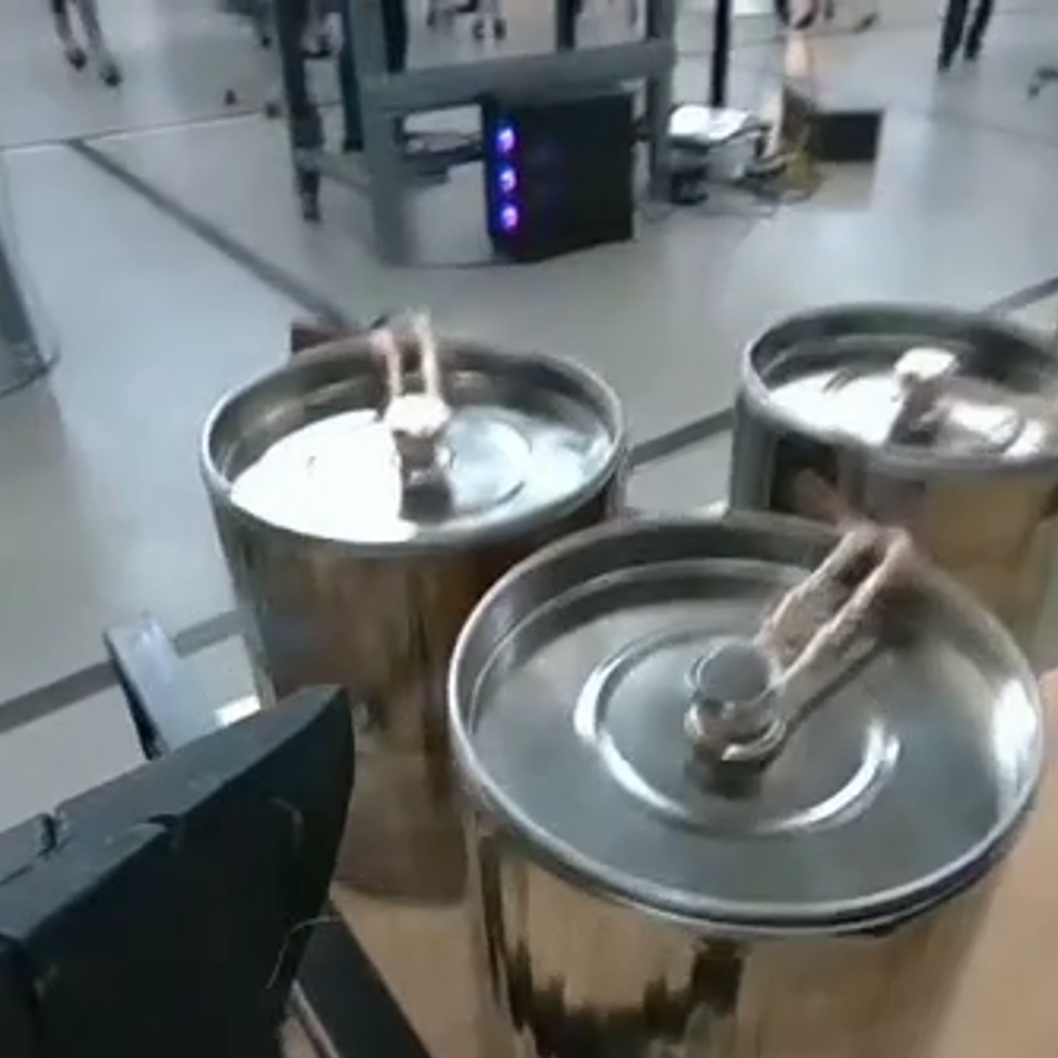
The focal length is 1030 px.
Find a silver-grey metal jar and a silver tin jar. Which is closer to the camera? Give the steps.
Silver-grey metal jar: at (730, 913), depth ≈ 11.1 cm
Silver tin jar: at (926, 416), depth ≈ 20.5 cm
Depths: 11.1 < 20.5
Answer: silver-grey metal jar
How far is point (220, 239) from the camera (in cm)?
318.4
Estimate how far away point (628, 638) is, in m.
0.142
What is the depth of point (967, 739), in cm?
12.8
